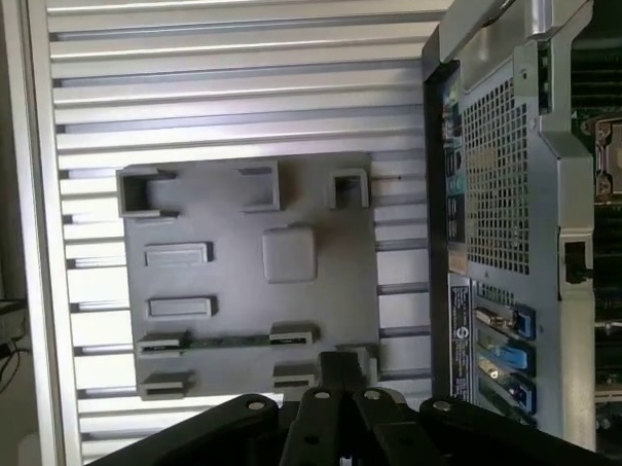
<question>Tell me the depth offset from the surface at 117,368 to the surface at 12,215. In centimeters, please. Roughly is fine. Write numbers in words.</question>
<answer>eighty-four centimetres</answer>
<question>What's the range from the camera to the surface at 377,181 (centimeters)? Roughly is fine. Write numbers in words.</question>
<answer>thirty-six centimetres</answer>
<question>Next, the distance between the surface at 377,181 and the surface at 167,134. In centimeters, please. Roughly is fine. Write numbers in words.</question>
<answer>nineteen centimetres</answer>
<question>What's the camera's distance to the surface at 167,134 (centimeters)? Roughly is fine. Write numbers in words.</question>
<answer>thirty-six centimetres</answer>
